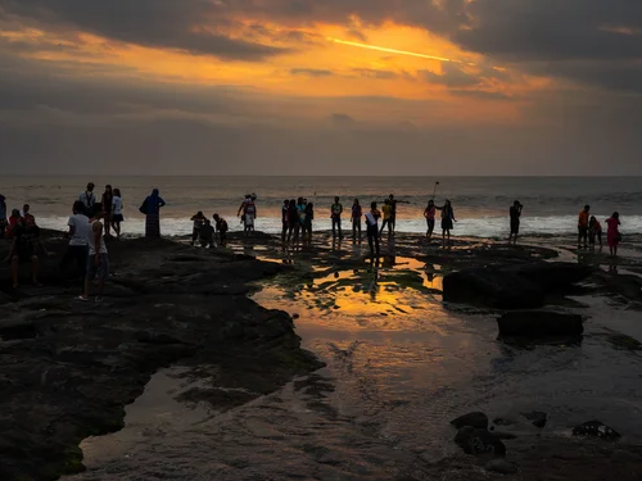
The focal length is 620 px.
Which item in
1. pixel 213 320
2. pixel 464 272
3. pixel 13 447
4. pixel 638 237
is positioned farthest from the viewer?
pixel 638 237

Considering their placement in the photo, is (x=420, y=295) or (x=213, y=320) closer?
(x=213, y=320)

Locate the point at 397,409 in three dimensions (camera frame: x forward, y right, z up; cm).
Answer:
(922, 114, -252)

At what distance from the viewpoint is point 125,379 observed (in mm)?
9912

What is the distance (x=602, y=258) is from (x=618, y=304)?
1164 centimetres

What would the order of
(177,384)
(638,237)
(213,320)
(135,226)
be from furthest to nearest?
1. (135,226)
2. (638,237)
3. (213,320)
4. (177,384)

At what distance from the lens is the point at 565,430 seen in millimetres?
8537

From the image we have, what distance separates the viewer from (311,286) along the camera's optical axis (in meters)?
19.7

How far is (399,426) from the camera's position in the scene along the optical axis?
8.57m

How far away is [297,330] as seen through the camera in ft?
45.9

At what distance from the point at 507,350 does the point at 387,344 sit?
8.02ft

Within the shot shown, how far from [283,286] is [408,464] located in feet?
41.2

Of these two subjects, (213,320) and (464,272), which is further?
(464,272)

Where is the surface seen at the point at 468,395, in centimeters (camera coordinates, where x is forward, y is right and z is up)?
(988, 234, -247)

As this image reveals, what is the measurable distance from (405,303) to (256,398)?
8369 millimetres

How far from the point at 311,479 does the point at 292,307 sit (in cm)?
964

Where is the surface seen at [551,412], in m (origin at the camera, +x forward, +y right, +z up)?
(9.23, 3.42, -2.55)

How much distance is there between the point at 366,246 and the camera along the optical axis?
31787 mm

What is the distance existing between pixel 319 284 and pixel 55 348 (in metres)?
10.7

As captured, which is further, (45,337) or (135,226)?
(135,226)

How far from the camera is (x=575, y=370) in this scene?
1141 cm

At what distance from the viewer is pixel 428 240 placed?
118ft

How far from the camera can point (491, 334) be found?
14.1 m
